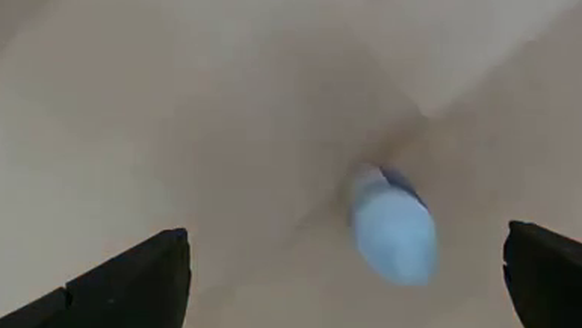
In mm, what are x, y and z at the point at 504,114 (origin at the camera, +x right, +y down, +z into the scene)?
(60, -14, 136)

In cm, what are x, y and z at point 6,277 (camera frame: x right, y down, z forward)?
(-8.8, 3.5, 15.2)

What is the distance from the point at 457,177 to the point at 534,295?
0.169ft

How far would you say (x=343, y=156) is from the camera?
140 mm

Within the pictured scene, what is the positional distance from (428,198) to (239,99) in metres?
0.06

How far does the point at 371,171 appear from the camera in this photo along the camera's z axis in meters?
0.14

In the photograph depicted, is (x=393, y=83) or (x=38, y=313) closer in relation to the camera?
(x=38, y=313)

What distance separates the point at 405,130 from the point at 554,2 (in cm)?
5.3

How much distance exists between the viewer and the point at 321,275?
0.485ft

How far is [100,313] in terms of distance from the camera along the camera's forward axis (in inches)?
2.69

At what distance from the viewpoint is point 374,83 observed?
13.6cm

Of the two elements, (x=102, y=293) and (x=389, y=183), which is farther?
(x=389, y=183)

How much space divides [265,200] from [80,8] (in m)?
0.07

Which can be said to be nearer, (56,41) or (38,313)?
(38,313)

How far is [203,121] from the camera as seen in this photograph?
0.460 ft

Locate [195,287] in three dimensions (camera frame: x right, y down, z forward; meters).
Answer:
(-0.029, 0.038, 0.150)

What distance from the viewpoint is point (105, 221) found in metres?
0.15

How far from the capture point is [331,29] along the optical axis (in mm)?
134

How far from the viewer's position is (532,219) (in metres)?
0.14

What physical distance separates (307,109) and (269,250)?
43mm

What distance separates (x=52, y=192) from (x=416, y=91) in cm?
11.0
